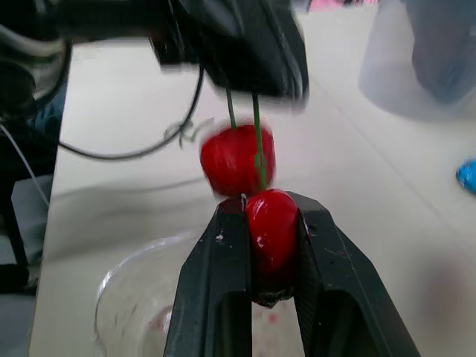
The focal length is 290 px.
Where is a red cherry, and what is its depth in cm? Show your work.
Position in the image: (271, 211)
Opposite edges: (269, 190), (280, 299)
Size in pixels = √((280 - 269)² + (299 - 190)²) = 110 px
Real size ≈ 2.8 cm
Distance from the camera = focal length · real size / size in pixels = 290 · 2.8 / 110 = 7.4 cm
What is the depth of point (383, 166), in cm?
34.6
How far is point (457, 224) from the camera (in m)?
0.290
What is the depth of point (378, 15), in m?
0.396
